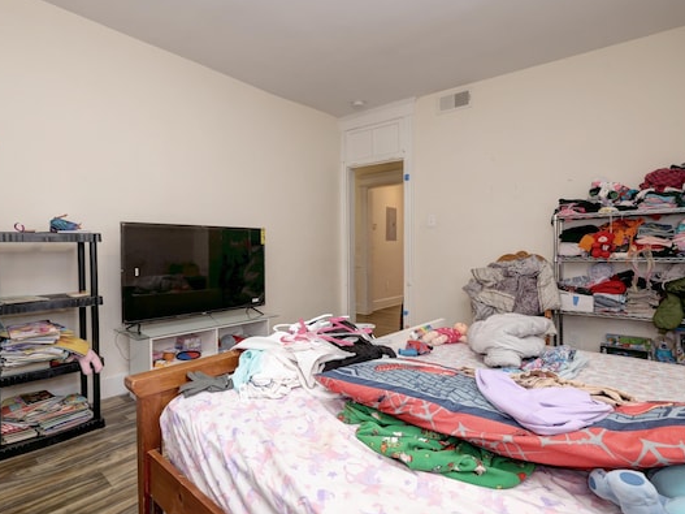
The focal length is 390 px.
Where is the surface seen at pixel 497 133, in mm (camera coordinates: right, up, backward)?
(1416, 1140, -3763)

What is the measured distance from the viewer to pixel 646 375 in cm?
184

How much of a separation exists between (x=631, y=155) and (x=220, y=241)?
3.29 meters

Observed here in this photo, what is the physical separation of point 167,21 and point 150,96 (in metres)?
0.58

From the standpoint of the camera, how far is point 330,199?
4690 millimetres

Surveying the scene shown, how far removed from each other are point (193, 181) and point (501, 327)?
104 inches

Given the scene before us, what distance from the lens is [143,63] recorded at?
9.72ft

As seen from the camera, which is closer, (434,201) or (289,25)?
(289,25)

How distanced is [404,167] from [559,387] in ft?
10.9

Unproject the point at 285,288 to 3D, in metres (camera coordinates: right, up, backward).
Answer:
(-0.62, -0.33, -4.16)

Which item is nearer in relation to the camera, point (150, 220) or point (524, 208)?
point (150, 220)

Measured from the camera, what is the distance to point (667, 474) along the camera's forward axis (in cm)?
84

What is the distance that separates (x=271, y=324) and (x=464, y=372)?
107 inches

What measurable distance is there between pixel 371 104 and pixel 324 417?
3789 millimetres

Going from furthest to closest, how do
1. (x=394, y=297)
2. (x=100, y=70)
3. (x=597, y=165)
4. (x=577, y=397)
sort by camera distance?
(x=394, y=297) > (x=597, y=165) > (x=100, y=70) > (x=577, y=397)

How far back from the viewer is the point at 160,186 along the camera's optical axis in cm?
309

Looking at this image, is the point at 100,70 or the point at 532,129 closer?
the point at 100,70

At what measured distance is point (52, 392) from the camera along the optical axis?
2534 millimetres

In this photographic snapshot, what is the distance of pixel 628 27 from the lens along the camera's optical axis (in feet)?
9.75

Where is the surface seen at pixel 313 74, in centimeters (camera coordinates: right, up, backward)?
(-27, 164, -357)

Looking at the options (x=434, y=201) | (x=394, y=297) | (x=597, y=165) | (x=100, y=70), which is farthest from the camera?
(x=394, y=297)

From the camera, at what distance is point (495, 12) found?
2709mm

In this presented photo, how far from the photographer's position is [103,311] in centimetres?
279
